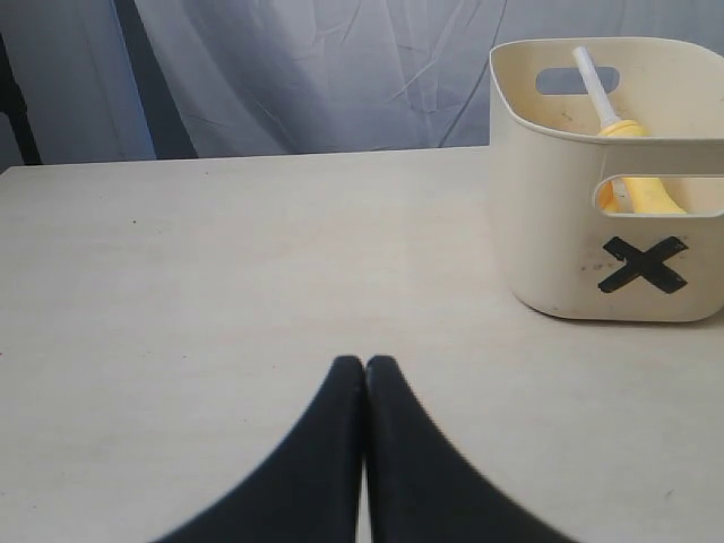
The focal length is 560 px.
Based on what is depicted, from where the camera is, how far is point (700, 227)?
1.117ft

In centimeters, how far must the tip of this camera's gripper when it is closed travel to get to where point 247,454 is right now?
23.3

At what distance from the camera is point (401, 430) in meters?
0.086

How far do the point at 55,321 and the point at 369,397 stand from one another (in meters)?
0.415

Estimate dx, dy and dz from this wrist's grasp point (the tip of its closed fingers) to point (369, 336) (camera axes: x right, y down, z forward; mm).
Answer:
(5, 34, 284)

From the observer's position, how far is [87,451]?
331 mm

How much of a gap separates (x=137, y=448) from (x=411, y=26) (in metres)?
0.613

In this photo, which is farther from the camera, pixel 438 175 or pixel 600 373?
pixel 438 175

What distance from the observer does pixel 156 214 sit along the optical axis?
0.578m

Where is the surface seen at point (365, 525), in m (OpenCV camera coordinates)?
(0.003, 0.136, 0.274)

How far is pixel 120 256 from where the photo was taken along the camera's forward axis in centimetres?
51.3

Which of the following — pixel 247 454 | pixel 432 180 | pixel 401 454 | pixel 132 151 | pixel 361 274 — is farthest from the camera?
pixel 132 151

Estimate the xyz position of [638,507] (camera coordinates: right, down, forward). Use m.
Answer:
(0.141, 0.132, 0.285)

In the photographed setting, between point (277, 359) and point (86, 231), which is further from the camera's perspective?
point (86, 231)

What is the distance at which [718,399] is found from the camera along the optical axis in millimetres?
341

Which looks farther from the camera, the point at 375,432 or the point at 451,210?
the point at 451,210

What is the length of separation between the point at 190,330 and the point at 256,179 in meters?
0.263

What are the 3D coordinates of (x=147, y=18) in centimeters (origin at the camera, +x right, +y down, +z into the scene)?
(-31.1, -33.3, 82.3)

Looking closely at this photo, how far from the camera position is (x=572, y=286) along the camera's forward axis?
0.376 metres

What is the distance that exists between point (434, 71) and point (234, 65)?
0.297 meters

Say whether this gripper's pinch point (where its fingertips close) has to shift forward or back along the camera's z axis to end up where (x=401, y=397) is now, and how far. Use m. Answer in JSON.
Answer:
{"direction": "back", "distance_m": 0.023}

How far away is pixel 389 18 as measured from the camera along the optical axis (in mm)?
739

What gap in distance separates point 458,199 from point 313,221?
15.1 centimetres

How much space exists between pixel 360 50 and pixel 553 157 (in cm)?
49.9

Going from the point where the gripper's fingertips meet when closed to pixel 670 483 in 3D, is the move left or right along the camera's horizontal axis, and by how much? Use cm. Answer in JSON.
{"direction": "right", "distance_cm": 16.2}

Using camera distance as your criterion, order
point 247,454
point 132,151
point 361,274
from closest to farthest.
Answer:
point 247,454 → point 361,274 → point 132,151

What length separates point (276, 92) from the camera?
838mm
